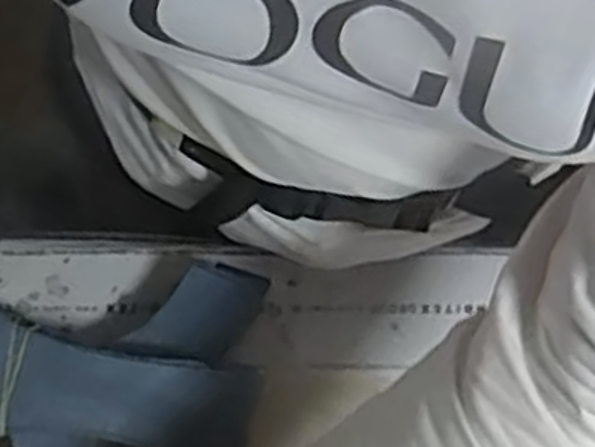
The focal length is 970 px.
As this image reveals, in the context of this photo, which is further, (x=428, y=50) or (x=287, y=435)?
(x=287, y=435)

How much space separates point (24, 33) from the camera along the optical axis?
3.873 ft

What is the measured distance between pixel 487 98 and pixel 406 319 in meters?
0.285

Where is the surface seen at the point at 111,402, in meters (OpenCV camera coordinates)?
(-0.086, 0.083, 0.452)

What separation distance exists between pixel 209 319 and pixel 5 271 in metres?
0.115

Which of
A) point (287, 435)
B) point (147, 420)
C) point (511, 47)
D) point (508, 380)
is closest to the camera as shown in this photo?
point (511, 47)

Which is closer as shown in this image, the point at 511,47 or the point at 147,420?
the point at 511,47

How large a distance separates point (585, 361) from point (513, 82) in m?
0.117

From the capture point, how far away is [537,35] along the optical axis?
0.783 feet

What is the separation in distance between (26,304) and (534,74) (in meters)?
0.344

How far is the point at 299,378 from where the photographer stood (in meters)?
0.517

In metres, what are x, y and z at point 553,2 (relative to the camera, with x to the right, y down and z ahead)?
(0.060, -0.052, 0.230)

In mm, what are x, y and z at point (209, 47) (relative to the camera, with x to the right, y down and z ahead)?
(-24, -48, 265)

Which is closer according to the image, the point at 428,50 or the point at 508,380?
the point at 428,50

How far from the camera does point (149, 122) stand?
0.445 metres

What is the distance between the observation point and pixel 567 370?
0.334 meters

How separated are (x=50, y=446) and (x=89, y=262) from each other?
99mm

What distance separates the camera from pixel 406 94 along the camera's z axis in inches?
10.66

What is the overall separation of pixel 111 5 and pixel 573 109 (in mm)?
123

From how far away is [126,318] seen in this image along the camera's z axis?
0.509 metres

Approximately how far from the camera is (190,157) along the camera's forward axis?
43.7 centimetres

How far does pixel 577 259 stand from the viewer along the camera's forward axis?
323mm

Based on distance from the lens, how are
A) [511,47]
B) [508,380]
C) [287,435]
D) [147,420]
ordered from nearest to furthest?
1. [511,47]
2. [508,380]
3. [147,420]
4. [287,435]
